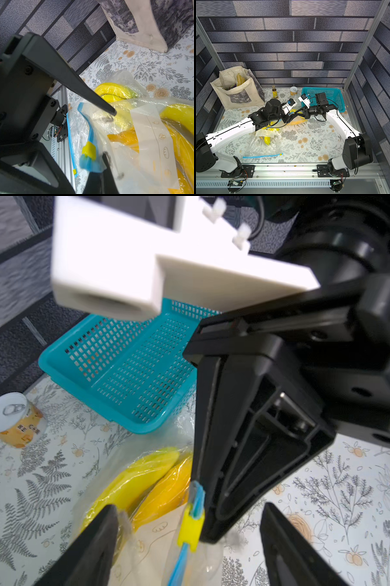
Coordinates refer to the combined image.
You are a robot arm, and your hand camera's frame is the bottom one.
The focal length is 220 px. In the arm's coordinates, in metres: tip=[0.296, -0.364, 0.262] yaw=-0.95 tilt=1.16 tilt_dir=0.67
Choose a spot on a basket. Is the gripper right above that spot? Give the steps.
Basket: at (127, 371)
Going straight down, the gripper lands at: (186, 513)
Offset right in the image ~ -0.150 m
Offset up in the image ~ 0.308 m
Image right, in the arm's axes = (cos(yaw), sin(yaw)) = (cos(-0.95), sin(-0.95)) = (0.582, -0.813)
Image up, in the arm's axes = (-sin(yaw), cos(yaw)) = (0.813, 0.582)
Move = offset right * image right + offset up * image up = -0.150 * (0.582, -0.813) + 0.308 * (0.813, 0.582) = (0.163, 0.301) m
New position = tip + move = (0.296, -0.364) + (0.163, 0.301) = (0.459, -0.063) m
Length of the move = sqrt(0.163**2 + 0.301**2) = 0.342 m
Lined up (within 0.02 m)? 0.342 >= 0.02, so no
